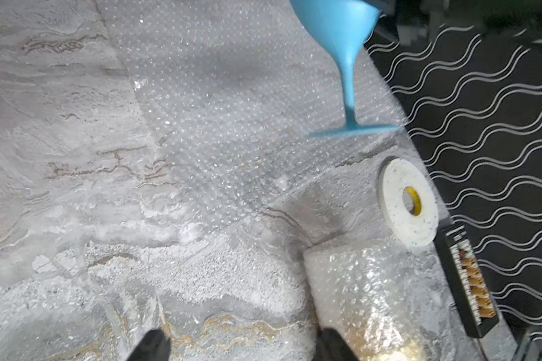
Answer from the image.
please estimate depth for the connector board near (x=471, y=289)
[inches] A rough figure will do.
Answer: 19 inches
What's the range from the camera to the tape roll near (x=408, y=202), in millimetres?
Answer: 503 millimetres
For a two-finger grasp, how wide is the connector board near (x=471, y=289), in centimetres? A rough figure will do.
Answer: 5 centimetres
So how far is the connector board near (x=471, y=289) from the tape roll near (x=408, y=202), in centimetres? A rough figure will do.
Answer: 15 centimetres
